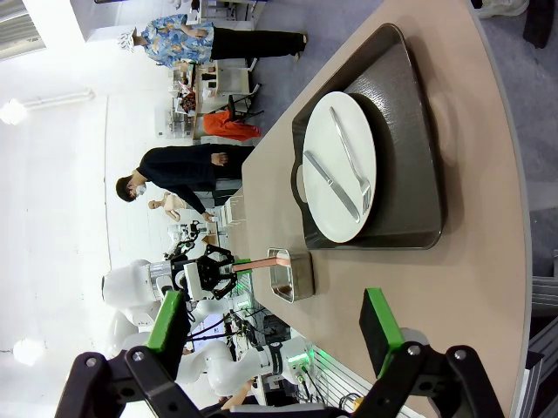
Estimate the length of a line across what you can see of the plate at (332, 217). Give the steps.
True span ≈ 25.6 cm
Edge pixels: (339, 91), (339, 242)
Apparent span = 242 - 91 = 151 px
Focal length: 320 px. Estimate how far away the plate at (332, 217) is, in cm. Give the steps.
Depth = focal length * true span / apparent span = 320 * 25.6 / 151 = 54.3 cm
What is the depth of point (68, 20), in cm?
273.8
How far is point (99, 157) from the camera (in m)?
3.954
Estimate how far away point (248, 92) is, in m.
4.062
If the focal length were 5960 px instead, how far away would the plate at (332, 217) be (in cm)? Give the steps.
Depth = focal length * true span / apparent span = 5960 * 25.6 / 151 = 1010.4 cm
